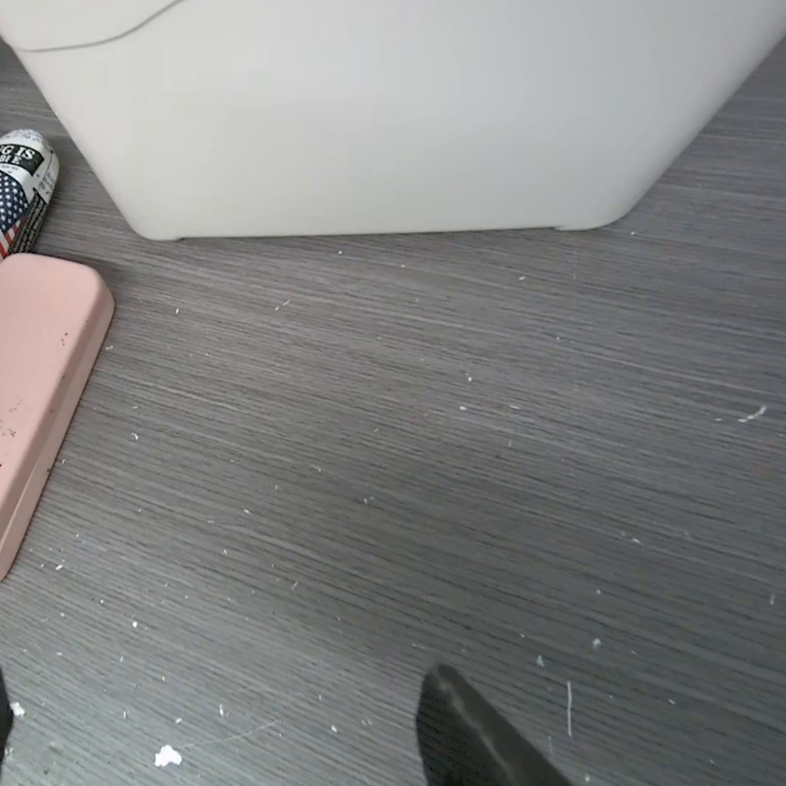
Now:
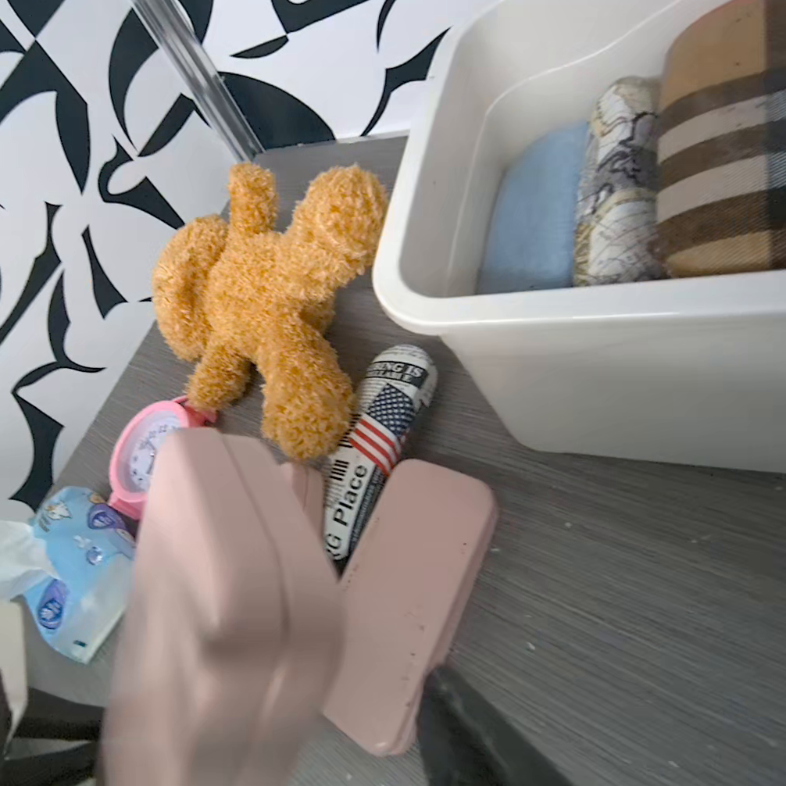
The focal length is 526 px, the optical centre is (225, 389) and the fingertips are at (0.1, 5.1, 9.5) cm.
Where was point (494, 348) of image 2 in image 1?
[49, 26]
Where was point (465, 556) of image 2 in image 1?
[66, 348]
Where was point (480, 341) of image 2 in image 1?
[25, 6]
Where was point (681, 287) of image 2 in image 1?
out of view
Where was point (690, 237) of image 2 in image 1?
out of view
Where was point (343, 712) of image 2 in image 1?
out of view
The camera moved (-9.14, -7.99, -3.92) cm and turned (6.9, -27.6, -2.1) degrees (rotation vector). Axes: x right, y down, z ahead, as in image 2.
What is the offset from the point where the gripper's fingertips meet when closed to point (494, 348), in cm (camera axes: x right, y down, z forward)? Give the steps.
In image 1: (49, 26)
Lens distortion: small
Without the rotation = (49, 26) rotated by (-6.9, 27.6, 2.1) degrees = (323, 122)
Disparity in y = 122 − 348 = -226 px
Pixels from centre = 122 − 389 = -267 px
Depth = (focal length × move down − pixels from centre × move ahead) / disparity = (526 × (-7.99) − (-267) × (-3.92)) / (-226) = (-4202.74 − 1046.64) / (-226) = -5249.38 / (-226) = 23.2 cm
Right of the camera = (x − centre x) × depth / focal length = (494 − 225) × 23.2 / 526 = 11.9 cm
Down from the camera = (y − centre y) × depth / focal length = (348 − 389) × 23.2 / 526 = -1.8 cm
From the fingertips = (right, down, depth) − fingertips = (11.9, -1.8, 23.2) − (0.1, 5.1, 9.5) = (11.8, -6.9, 13.7) cm
Is that point where the fingertips would close? no
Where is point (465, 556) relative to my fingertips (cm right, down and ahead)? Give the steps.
In image 1: (66, 348)
Lens distortion: small, but non-square pixels can throw off triangulation
Depth ≈ 31.1 cm
Right of the camera ≈ 14.2 cm
Down from the camera ≈ 9.2 cm
From the fingertips = (right, down, depth) − fingertips = (14.2, 9.2, 31.1) − (0.1, 5.1, 9.5) = (14.1, 4.1, 21.6) cm
Is that point where the fingertips would close? no
